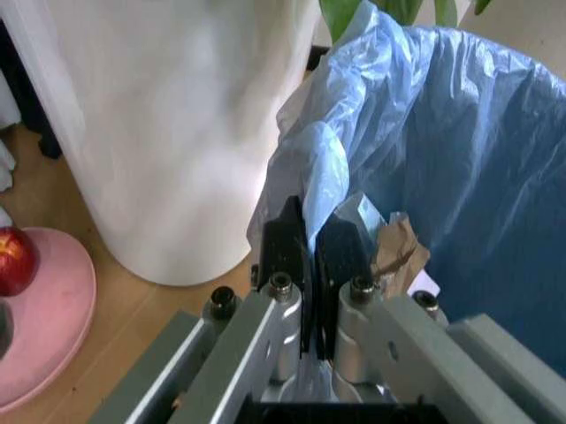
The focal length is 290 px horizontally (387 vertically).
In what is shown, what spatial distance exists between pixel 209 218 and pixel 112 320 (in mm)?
218

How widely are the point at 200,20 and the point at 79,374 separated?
42.0cm

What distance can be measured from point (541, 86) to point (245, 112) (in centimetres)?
24.5

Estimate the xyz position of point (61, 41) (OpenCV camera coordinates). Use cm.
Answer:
(-19.4, -11.3, 25.2)

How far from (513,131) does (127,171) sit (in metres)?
0.36

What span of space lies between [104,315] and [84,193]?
153 mm

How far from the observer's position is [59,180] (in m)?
0.56

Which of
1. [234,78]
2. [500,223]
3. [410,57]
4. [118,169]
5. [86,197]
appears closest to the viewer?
[410,57]

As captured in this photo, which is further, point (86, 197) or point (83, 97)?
point (86, 197)

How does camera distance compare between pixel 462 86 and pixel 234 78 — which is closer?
pixel 462 86

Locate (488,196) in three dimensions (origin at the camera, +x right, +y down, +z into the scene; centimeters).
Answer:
(15.0, -0.9, 20.8)

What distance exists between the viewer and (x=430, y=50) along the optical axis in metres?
0.17

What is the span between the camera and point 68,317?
442 mm

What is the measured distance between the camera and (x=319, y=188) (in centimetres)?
11.9

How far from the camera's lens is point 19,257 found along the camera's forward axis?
1.383 feet

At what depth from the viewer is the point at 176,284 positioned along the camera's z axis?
0.50 meters

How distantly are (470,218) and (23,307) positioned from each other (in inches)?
23.36

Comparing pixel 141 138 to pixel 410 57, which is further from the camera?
pixel 141 138

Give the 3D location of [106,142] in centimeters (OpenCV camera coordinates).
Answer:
(-19.4, -5.8, 31.7)

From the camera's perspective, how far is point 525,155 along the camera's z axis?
18.7cm

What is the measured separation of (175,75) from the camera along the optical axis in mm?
262

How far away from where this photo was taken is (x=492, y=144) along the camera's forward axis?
19.2 centimetres

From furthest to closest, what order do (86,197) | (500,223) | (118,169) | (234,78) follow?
(86,197)
(118,169)
(234,78)
(500,223)
